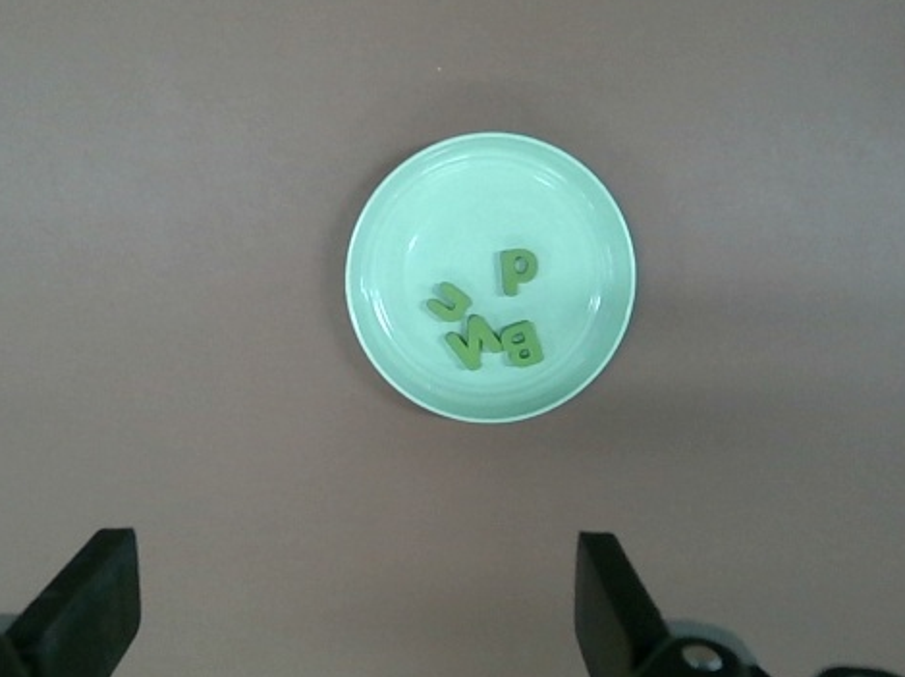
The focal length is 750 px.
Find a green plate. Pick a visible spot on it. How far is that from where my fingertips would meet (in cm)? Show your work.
Where the fingertips would meet: pixel (356, 574), depth ≈ 16.4 cm
Green plate: pixel (481, 201), depth ≈ 53.0 cm
Forward = object depth − fingertip depth = 53.0 − 16.4 = 36.6 cm
Right of the fingertips ≈ 6.5 cm
Down from the fingertips ≈ -12.6 cm
Total distance = √(forward² + right² + down²) = √(36.6² + 6.5² + (-12.6)²) = 39.3 cm
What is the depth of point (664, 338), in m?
0.55
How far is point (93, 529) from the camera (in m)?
0.54
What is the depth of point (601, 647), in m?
0.13
